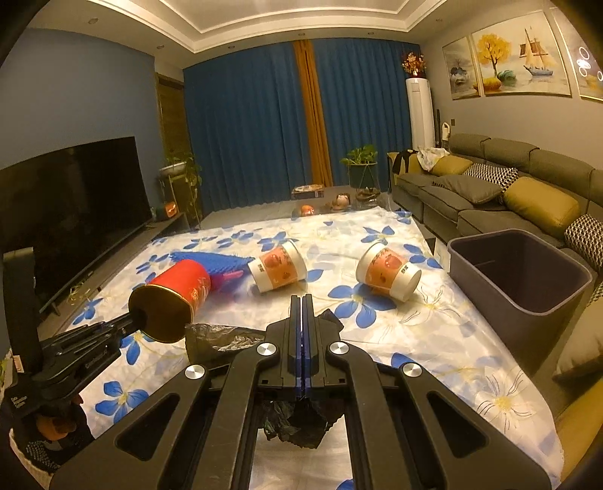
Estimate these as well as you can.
Is point (x=478, y=186) nearer the camera than point (x=159, y=319), or is it the reverse? -> point (x=159, y=319)
From the camera's point of view, is point (x=172, y=247) or point (x=166, y=323) farther away? -> point (x=172, y=247)
Please determine whether point (x=237, y=235) is closer to the camera than point (x=483, y=286). Reply YES or NO. -> NO
How far does the camera sit from point (x=360, y=278)? Answer in inches. -> 13.4
For the log: distance between point (x=483, y=286) and point (x=237, y=235)? Answer in inches. -> 22.8
